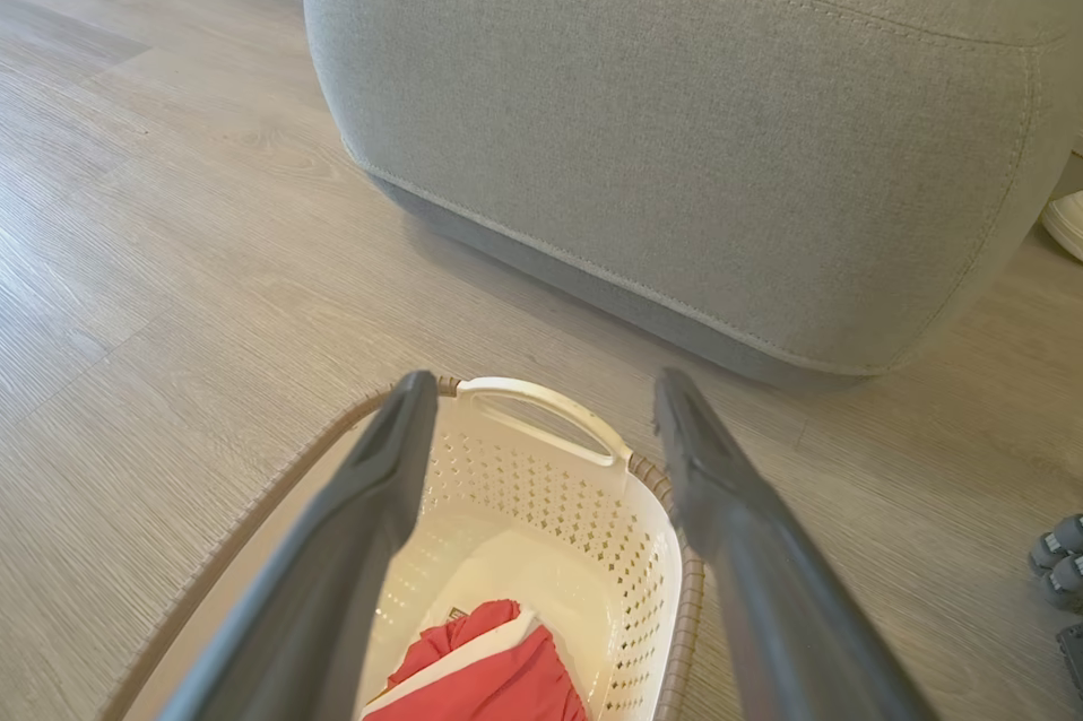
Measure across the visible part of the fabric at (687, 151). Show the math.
Actual span: about 53.6 cm
Opposite edges: (352, 151), (1067, 151)
Span in the image = 1067 - 352 = 715 px
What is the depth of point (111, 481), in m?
0.459
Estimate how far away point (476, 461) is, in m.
0.389
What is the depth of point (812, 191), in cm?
31.1
